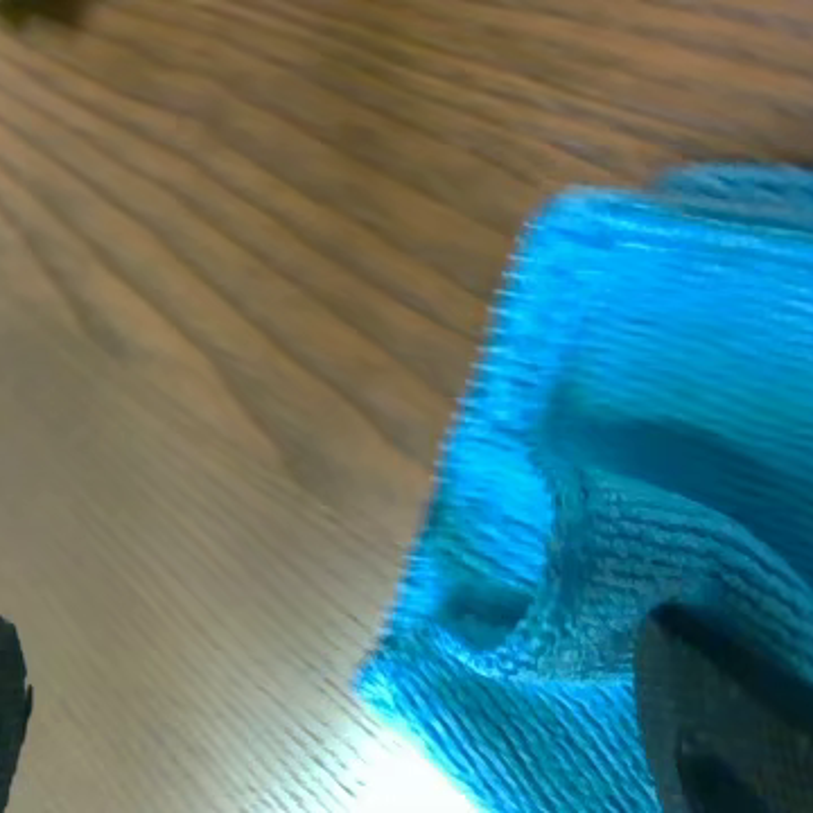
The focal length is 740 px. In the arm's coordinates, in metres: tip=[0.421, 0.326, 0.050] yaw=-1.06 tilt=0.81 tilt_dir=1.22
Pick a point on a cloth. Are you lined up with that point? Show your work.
Cloth: pixel (744, 443)
Going straight down, the gripper lands at: (399, 646)
Offset right in the image: about 0.049 m
Offset up in the image: about 0.030 m
Image right, in the arm's axes = (cos(yaw), sin(yaw)) = (cos(-1.06), sin(-1.06)) = (0.489, -0.872)
Image up, in the arm's axes = (-sin(yaw), cos(yaw)) = (0.872, 0.489)
Move = offset right * image right + offset up * image up = 0.049 * (0.489, -0.872) + 0.030 * (0.872, 0.489) = (0.050, -0.028) m
Goal = tip + move = (0.421, 0.326) + (0.050, -0.028) = (0.471, 0.298) m
Length of the move = sqrt(0.050^2 + (-0.028)^2) = 0.057 m
Lined up (within 0.02 m)? 0.057 >= 0.02, so no
